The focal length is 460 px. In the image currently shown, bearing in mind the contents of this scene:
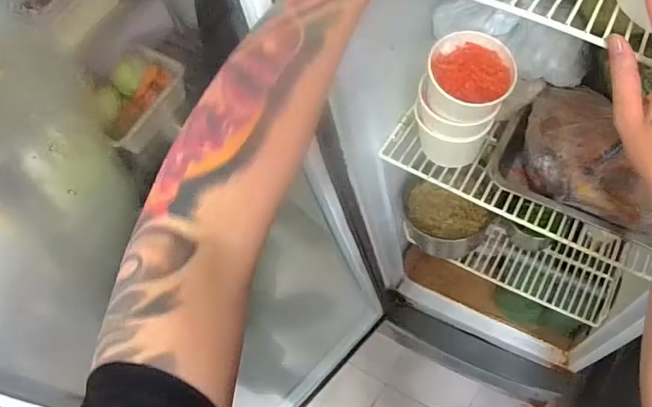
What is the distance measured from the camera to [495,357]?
3.870 feet

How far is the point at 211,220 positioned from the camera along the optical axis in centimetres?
28.2

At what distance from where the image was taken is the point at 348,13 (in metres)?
0.311

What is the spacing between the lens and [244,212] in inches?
11.70

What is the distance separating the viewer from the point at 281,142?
309 mm

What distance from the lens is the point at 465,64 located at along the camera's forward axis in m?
0.523

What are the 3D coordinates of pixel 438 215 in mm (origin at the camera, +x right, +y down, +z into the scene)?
(205, 22, 825)

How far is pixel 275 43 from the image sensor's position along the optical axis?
0.987ft

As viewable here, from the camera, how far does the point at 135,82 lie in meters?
1.430

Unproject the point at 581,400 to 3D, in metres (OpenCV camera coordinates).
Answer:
(0.745, 0.628, 1.169)

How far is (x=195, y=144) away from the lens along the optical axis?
28.4 centimetres
